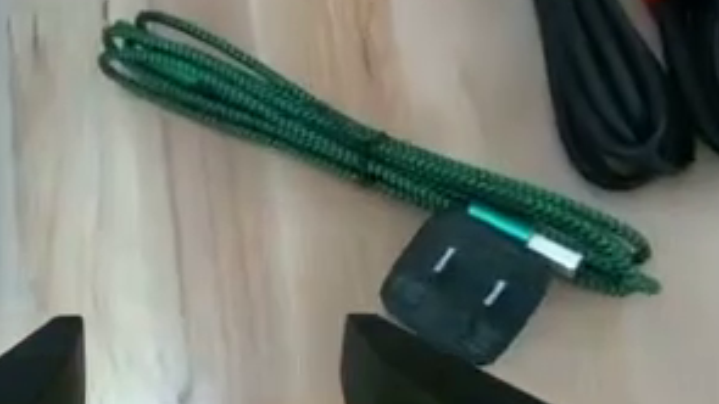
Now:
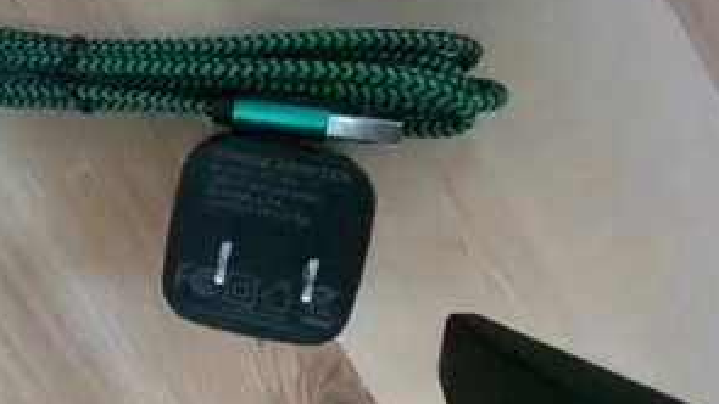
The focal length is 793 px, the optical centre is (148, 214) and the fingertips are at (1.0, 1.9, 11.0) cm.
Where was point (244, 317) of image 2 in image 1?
[429, 325]
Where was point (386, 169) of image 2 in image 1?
[550, 310]
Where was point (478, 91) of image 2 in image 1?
[641, 277]
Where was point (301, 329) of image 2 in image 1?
[463, 350]
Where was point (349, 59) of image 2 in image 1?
[561, 207]
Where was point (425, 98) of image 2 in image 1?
[603, 250]
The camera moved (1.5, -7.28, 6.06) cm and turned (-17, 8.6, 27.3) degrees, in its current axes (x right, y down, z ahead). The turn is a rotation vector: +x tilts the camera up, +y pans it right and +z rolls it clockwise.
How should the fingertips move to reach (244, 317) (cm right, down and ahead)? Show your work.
Match in image 1: (429, 325)
Lens distortion: small
Corrected for the turn = (429, 325) rotated by (17, -8.6, -27.3) degrees = (273, -16)
Shift in y = -16 - 317 = -333 px
Pixels from centre = -16 - 214 = -230 px
Depth = (focal length * move down - pixels from centre * move ahead) / shift = (793 * (-7.28) - (-230) * 6.06) / (-333) = (-5773.04 - (-1393.8)) / (-333) = -4379.24 / (-333) = 13.2 cm
Right of the camera = (x - centre x) * depth / focal length = (244 - 148) * 13.2 / 793 = 1.6 cm
Down from the camera = (y - centre y) * depth / focal length = (317 - 214) * 13.2 / 793 = 1.7 cm
Offset = (right, down, depth) - fingertips = (1.6, 1.7, 13.2) - (1.0, 1.9, 11.0) = (0.6, -0.2, 2.2) cm
Between the fingers? no
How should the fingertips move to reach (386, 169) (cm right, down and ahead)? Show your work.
Match in image 1: (550, 310)
Lens distortion: small
Corrected for the turn = (550, 310) rotated by (17, -8.6, -27.3) degrees = (371, -83)
Shift in y = -83 - 169 = -252 px
Pixels from centre = -83 - 214 = -297 px
Depth = (focal length * move down - pixels from centre * move ahead) / shift = (793 * (-7.28) - (-297) * 6.06) / (-252) = (-5773.04 - (-1799.82)) / (-252) = -3973.22 / (-252) = 15.8 cm
Right of the camera = (x - centre x) * depth / focal length = (386 - 148) * 15.8 / 793 = 4.7 cm
Down from the camera = (y - centre y) * depth / focal length = (169 - 214) * 15.8 / 793 = -0.9 cm
Offset = (right, down, depth) - fingertips = (4.7, -0.9, 15.8) - (1.0, 1.9, 11.0) = (3.7, -2.8, 4.8) cm
Between the fingers? no
